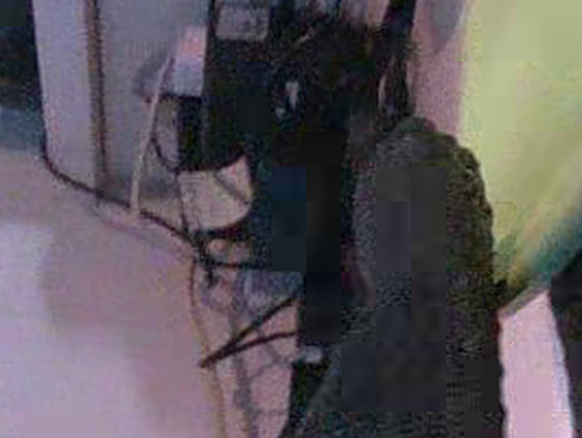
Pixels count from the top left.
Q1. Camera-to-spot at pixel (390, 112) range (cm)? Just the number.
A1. 47.8

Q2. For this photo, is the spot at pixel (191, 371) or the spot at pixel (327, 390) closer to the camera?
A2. spot at pixel (327, 390)

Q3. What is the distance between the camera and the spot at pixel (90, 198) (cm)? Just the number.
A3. 81.6

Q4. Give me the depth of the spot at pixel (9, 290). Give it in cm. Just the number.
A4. 74.9

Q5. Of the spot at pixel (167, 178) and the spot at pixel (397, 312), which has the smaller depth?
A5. spot at pixel (397, 312)

